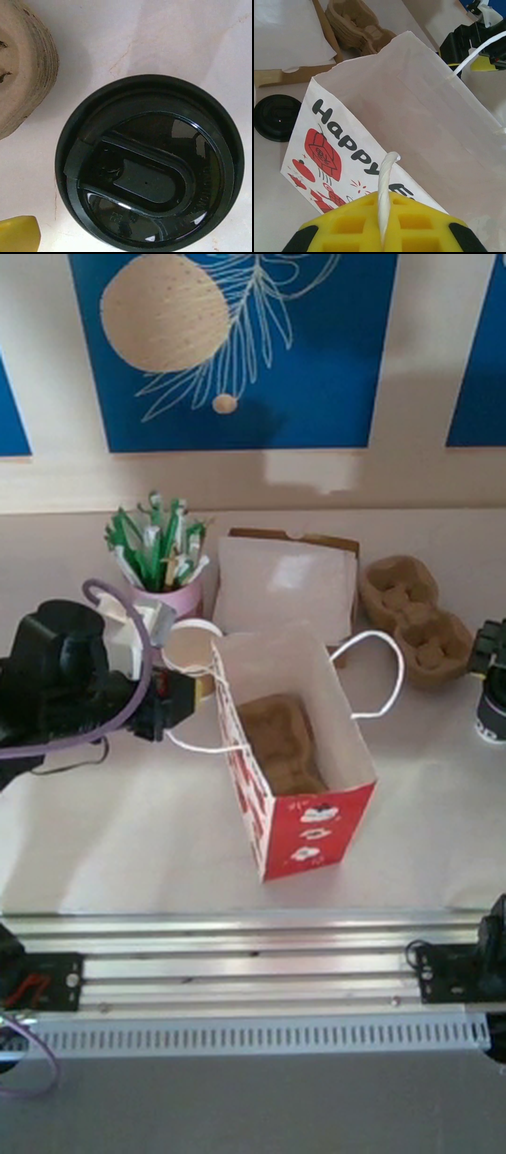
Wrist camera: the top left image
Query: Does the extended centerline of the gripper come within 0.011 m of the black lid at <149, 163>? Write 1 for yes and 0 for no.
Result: 0
